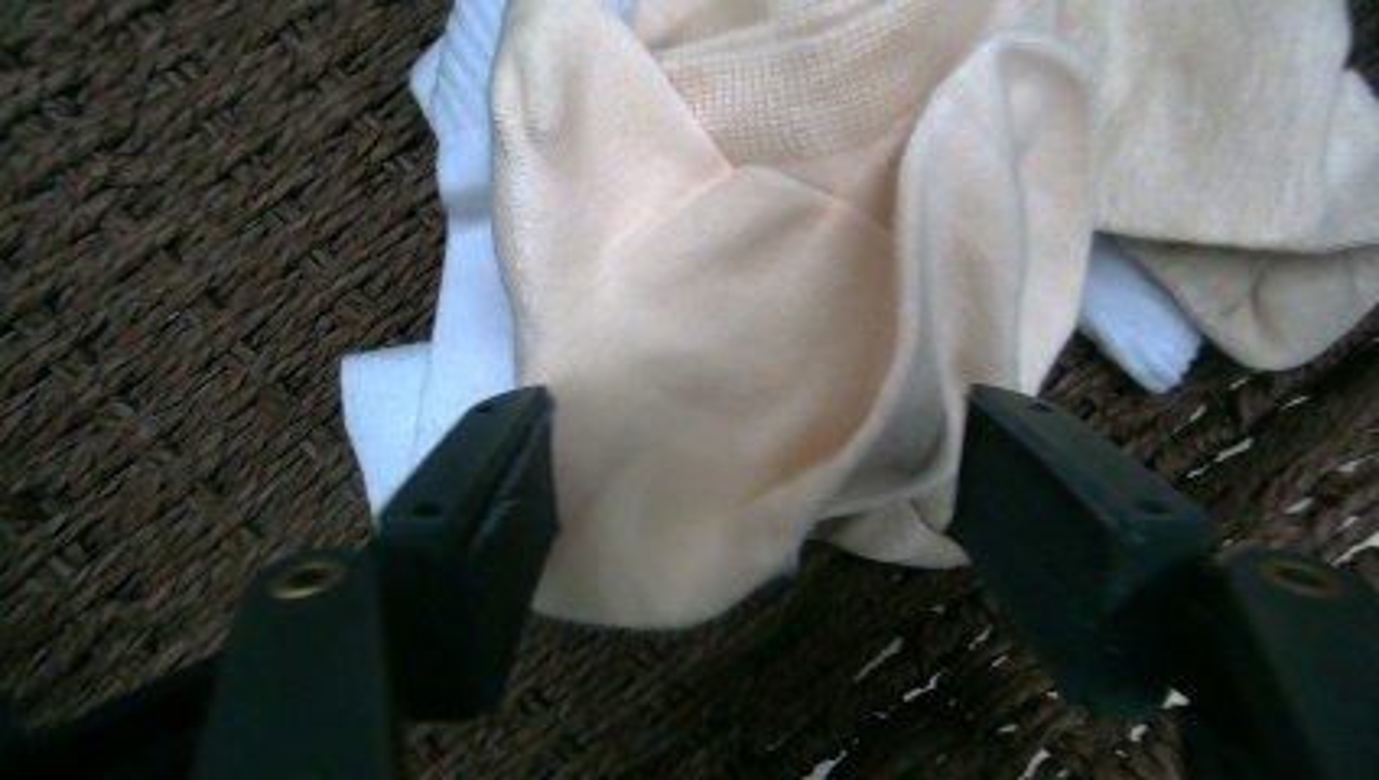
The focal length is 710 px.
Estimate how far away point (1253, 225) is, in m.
0.140
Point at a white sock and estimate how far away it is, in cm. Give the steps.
Position in the image: (1133, 316)
Endpoints: (1103, 346), (1158, 286)
Size in pixels = sqrt((1158 - 1103)^2 + (346 - 286)^2) = 81 px
True size: about 1.8 cm
Depth = focal length * true size / size in pixels = 710 * 1.8 / 81 = 15.8 cm
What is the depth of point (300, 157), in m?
0.145
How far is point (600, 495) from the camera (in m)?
0.097
